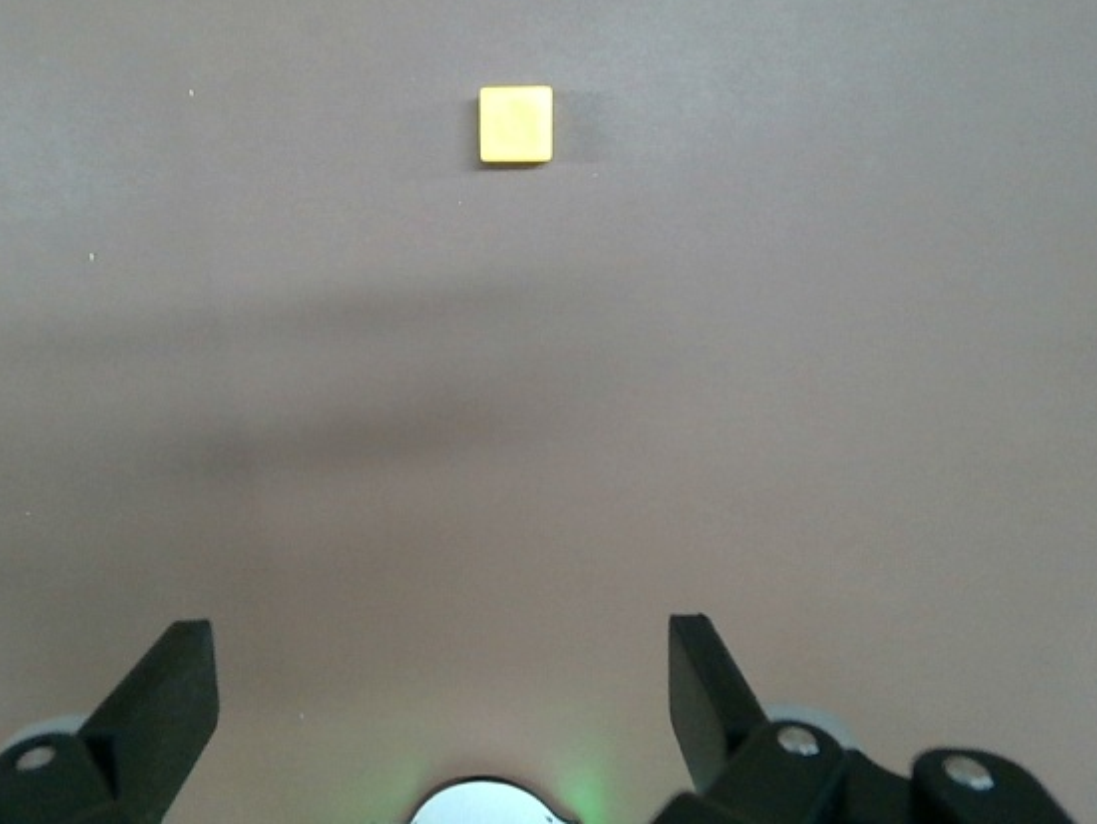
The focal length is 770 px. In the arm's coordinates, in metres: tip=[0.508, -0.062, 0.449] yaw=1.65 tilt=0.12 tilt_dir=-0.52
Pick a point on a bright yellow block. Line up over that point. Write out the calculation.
Bright yellow block: pixel (513, 114)
Where the gripper would land: (512, 300)
Gap right in the picture ≈ 0.002 m
Gap up in the picture ≈ 0.137 m
Picture right, in the arm's axes = (cos(yaw), sin(yaw)) = (cos(1.65), sin(1.65)) = (-0.079, 0.997)
Picture up, in the arm's axes = (-sin(yaw), cos(yaw)) = (-0.997, -0.079)
Move = gap right × picture right + gap up × picture up = 0.002 × (-0.079, 0.997) + 0.137 × (-0.997, -0.079) = (-0.137, -0.009) m
New position = tip + move = (0.508, -0.062) + (-0.137, -0.009) = (0.371, -0.071) m
Distance to move = √((-0.137)² + (-0.009)²) = 0.137 m
Lined up before moving (within 0.02 m)? 0.137 ≥ 0.02, so no
